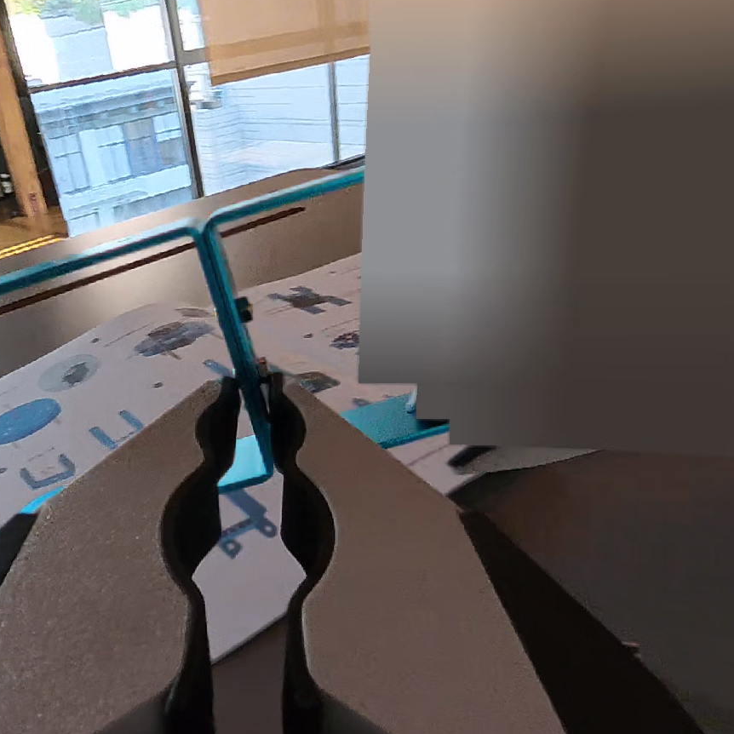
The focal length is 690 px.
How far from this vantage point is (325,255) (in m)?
0.60

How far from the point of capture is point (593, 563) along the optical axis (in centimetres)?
25.9

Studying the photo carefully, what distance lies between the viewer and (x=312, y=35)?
173.65 inches

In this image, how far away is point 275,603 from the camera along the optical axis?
0.781 ft

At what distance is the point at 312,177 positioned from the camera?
91.2 centimetres

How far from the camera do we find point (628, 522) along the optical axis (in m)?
0.28

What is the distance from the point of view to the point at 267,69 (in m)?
4.21

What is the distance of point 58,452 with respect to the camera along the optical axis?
33.2 centimetres

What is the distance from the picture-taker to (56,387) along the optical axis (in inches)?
15.53
